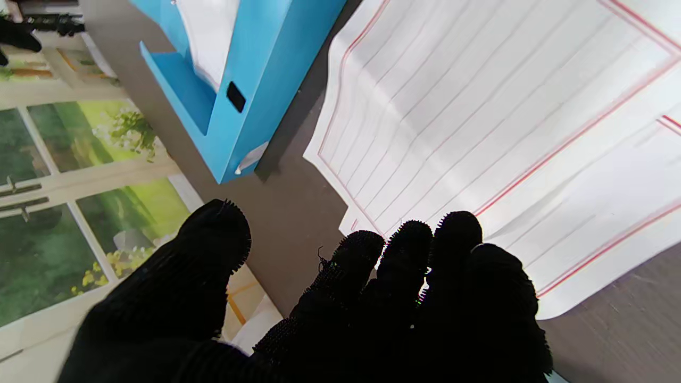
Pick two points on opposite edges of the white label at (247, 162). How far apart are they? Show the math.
Actual size ≈ 6.0 cm
Opposite edges: (236, 174), (268, 141)
Apparent size = √((268 − 236)² + (174 − 141)²) = 46 px
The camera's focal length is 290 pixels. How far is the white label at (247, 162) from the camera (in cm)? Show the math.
Depth = focal length × actual size / apparent size = 290 × 6.0 / 46 = 37.8 cm
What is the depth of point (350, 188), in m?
0.305
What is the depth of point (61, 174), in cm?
55.0
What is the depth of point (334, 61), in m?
0.238
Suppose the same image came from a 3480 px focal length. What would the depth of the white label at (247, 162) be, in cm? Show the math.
Depth = focal length × actual size / apparent size = 3480 × 6.0 / 46 = 453.9 cm
